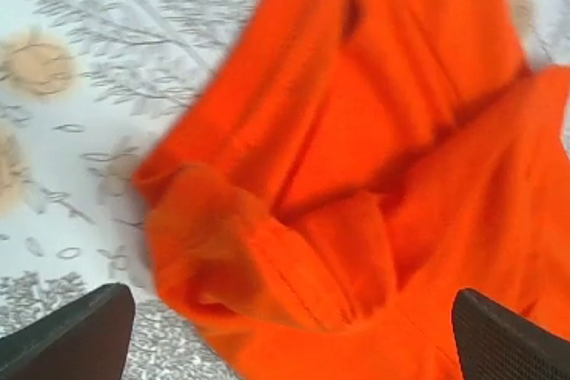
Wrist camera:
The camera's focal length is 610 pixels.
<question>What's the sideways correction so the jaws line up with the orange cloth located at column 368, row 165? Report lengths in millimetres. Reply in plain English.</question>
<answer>From here, 35 mm right.</answer>
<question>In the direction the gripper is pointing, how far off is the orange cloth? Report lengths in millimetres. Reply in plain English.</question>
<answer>114 mm ahead.</answer>
